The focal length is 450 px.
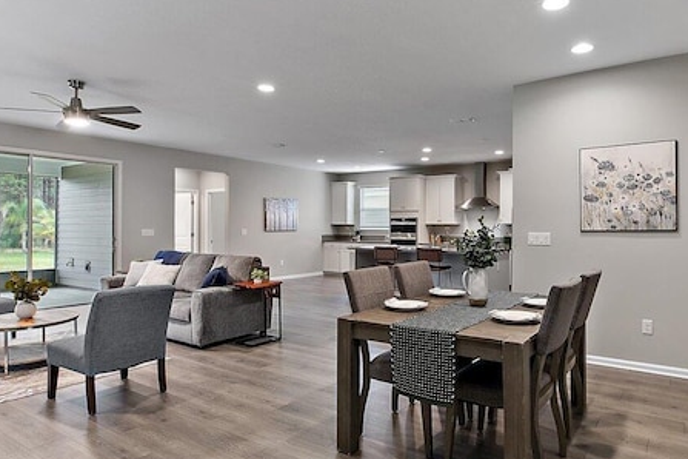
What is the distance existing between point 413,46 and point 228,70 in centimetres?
173

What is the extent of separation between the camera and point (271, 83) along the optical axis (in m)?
4.58

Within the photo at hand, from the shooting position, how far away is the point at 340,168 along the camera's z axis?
11.0m

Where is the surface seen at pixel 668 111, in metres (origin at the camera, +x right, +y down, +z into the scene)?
(2.67, -0.97, 3.41)

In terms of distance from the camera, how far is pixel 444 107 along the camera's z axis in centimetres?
520

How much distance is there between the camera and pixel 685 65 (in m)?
3.32

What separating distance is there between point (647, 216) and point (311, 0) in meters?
3.10

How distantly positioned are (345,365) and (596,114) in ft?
10.1

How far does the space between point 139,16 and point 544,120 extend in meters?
3.37

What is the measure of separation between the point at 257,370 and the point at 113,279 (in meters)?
3.02

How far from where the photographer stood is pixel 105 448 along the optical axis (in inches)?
108

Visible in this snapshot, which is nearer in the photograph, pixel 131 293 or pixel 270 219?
pixel 131 293

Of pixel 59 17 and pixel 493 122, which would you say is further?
pixel 493 122

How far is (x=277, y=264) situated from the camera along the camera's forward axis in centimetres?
1070

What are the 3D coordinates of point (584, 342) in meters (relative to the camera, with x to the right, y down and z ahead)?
(1.65, 0.78, 2.95)

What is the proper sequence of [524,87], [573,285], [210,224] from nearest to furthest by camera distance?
[573,285] < [524,87] < [210,224]

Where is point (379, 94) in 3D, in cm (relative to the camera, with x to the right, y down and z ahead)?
(40, -145, 482)

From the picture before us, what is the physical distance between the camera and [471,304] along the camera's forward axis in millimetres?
2816

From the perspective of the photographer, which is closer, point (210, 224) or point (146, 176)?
point (146, 176)

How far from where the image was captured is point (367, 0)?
2.79 meters

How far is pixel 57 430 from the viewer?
3.01m

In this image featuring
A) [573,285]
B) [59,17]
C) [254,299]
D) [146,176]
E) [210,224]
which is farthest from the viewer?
[210,224]

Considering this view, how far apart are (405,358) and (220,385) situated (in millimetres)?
2022
